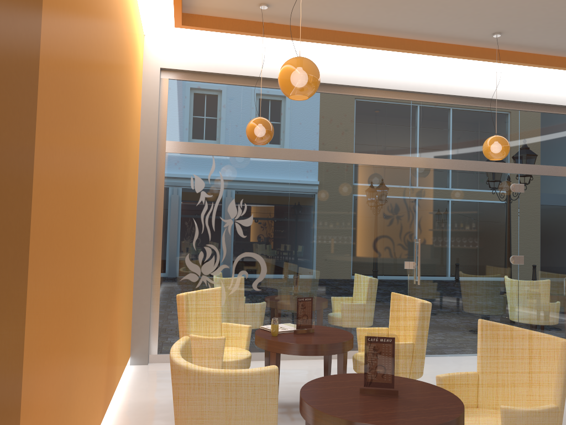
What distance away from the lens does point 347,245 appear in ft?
20.7

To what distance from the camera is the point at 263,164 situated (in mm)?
6142

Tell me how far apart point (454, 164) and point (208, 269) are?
3.57 m

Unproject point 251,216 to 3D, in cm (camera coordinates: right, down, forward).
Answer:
(-39, 5, 609)

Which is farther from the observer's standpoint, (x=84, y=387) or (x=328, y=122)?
(x=328, y=122)

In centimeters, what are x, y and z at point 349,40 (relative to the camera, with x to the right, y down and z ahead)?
(80, -206, 588)

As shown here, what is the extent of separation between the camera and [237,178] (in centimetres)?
607

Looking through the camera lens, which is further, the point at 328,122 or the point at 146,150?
the point at 328,122

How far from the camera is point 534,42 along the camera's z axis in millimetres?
6041

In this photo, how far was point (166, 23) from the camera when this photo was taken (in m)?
5.50

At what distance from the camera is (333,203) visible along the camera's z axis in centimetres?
630

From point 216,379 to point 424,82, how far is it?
18.4 ft

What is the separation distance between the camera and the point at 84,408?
2.96 metres

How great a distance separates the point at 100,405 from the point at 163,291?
231cm

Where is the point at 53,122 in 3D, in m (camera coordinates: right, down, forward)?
(-0.95, -0.38, 2.04)

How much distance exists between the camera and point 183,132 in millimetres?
5961

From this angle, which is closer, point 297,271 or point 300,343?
point 300,343

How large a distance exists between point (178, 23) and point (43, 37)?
387 centimetres

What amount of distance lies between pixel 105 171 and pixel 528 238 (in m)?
5.83

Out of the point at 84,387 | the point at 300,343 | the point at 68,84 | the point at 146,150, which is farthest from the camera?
the point at 146,150

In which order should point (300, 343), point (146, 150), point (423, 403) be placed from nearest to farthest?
1. point (423, 403)
2. point (300, 343)
3. point (146, 150)

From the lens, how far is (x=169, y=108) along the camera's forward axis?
5.94 m

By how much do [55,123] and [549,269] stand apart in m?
6.84
